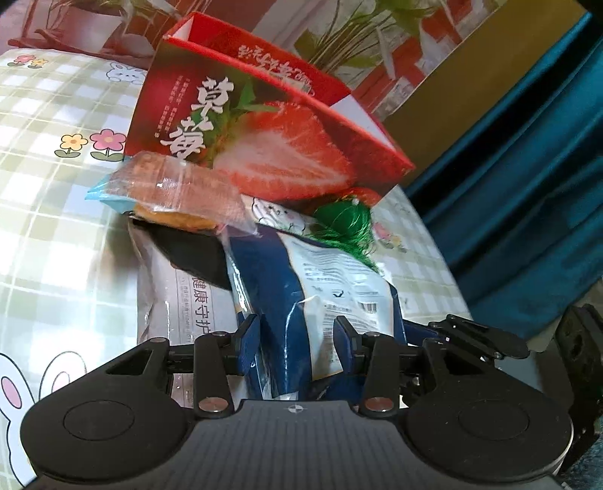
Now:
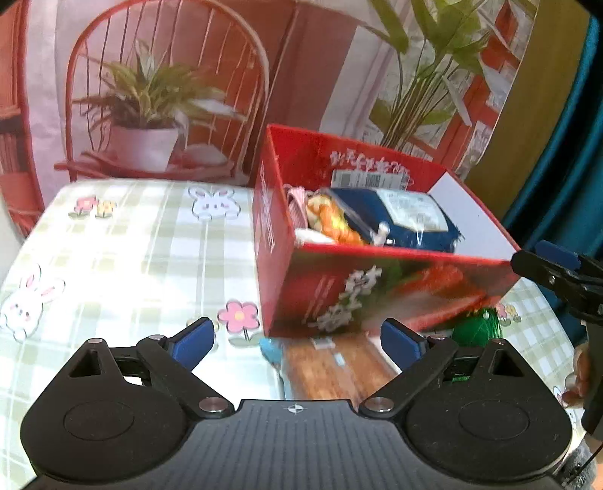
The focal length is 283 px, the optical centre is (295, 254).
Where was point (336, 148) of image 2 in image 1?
[246, 43]
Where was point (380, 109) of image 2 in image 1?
[306, 40]
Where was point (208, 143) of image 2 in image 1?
[143, 34]
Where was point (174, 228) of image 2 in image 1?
[86, 80]
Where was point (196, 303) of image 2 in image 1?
[78, 125]
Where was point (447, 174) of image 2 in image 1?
[349, 96]
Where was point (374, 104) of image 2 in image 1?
[302, 33]
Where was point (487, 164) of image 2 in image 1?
[404, 124]
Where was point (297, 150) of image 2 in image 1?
[211, 36]
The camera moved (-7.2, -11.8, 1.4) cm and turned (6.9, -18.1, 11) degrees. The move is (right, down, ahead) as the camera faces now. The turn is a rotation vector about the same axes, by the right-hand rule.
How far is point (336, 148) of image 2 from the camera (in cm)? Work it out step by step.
Same point in image 1: (246, 43)
Lens distortion: too large to triangulate
Depth ~ 36.3 cm
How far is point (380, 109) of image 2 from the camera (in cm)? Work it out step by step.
Same point in image 1: (306, 40)
Lens distortion: too large to triangulate
Depth ~ 48.4 cm
